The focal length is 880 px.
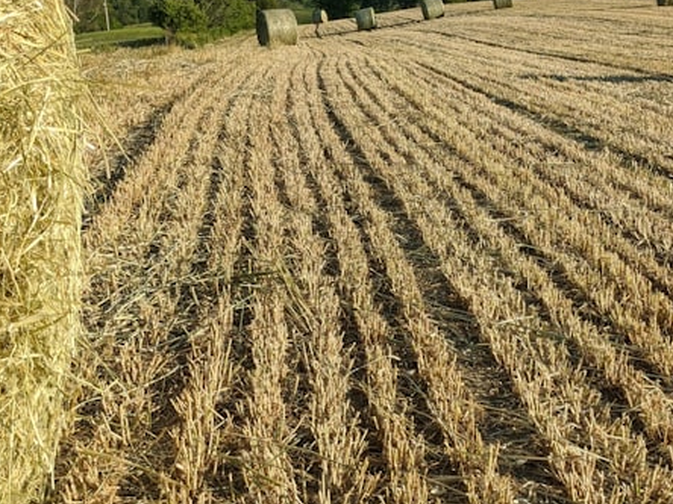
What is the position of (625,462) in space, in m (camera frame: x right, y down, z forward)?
(1.09, 0.79, 3.21)

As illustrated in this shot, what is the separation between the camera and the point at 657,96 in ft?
37.6

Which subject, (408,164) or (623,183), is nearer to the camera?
(623,183)

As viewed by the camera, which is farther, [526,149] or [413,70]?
[413,70]

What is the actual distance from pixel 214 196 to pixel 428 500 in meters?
4.96

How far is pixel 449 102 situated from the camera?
1215 centimetres

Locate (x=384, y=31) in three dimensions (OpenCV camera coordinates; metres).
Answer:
(2.01, -9.06, 36.14)

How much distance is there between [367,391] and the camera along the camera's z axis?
3.92 m

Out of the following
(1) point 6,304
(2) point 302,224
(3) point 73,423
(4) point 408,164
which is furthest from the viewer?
(4) point 408,164

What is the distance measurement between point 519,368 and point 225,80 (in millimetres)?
13339

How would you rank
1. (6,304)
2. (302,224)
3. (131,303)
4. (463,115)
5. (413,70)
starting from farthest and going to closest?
1. (413,70)
2. (463,115)
3. (302,224)
4. (131,303)
5. (6,304)

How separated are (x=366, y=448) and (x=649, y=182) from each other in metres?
4.60

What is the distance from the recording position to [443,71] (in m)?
16.1

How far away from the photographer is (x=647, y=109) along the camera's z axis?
1042cm

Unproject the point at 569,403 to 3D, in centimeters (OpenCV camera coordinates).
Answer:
(100, 65, 368)

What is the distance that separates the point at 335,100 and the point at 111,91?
9190 millimetres

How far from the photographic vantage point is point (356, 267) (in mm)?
5561

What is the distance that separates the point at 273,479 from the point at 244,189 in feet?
15.7

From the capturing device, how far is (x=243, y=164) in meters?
8.90

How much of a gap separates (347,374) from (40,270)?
1.43 m

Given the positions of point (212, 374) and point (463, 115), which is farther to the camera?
point (463, 115)

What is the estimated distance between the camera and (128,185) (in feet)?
26.1

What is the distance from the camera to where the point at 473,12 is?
42.5 m
